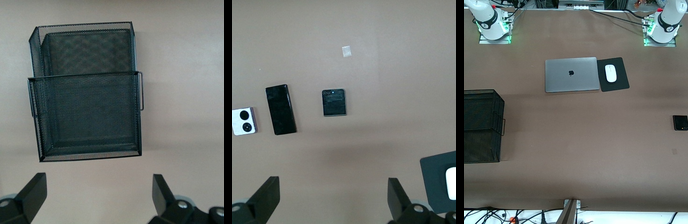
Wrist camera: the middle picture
1. depth from camera for the small square black flip phone at pixel <334, 103>
[a] 0.574 m [b] 0.183 m [c] 0.324 m [d] 0.103 m
[a]
2. Grasp planning: width of the long slim black slab phone at pixel <280, 108>?
[a] 0.040 m [b] 0.072 m
[b]
3. What's the biggest dimension of the long slim black slab phone at pixel <280, 108>?
[a] 0.104 m [b] 0.069 m [c] 0.156 m
[c]
